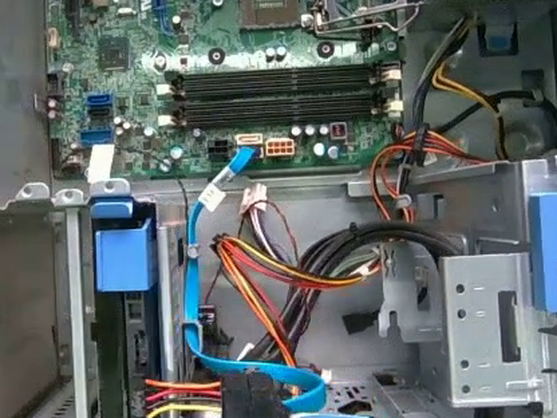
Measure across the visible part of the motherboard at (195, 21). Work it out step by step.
Actual size ≈ 25.4 cm
Edges: (47, 21), (409, 21)
Size in pixels = 409 - 47 = 362 px
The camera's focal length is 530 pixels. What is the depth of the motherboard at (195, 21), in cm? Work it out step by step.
Depth = focal length * actual size / size in pixels = 530 * 25.4 / 362 = 37.2 cm
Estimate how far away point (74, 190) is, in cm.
23.2
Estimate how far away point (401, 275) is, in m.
0.322
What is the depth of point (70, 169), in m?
0.379
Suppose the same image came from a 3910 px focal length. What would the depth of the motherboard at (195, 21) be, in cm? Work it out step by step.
Depth = focal length * actual size / size in pixels = 3910 * 25.4 / 362 = 274.3 cm
